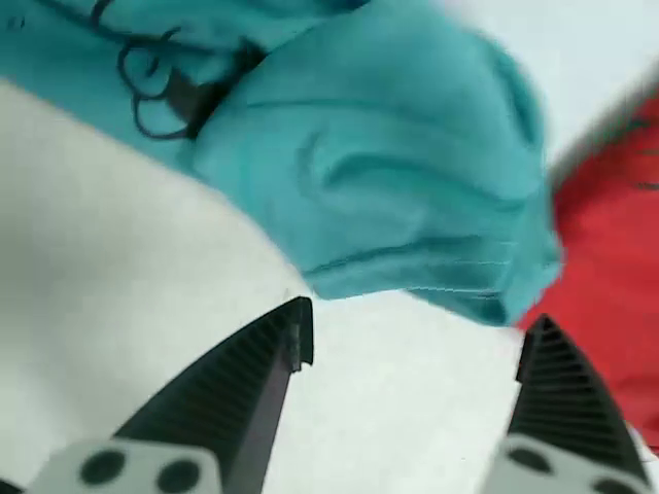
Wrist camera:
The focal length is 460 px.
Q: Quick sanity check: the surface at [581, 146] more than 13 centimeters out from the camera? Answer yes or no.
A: yes
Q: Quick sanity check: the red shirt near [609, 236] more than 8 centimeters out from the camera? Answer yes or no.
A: yes
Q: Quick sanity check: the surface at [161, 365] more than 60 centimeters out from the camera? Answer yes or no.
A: no
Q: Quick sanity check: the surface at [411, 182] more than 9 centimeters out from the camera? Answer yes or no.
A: yes
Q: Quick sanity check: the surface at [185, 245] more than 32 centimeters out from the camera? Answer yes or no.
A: no
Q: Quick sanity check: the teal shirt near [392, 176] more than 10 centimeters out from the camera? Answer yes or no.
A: yes
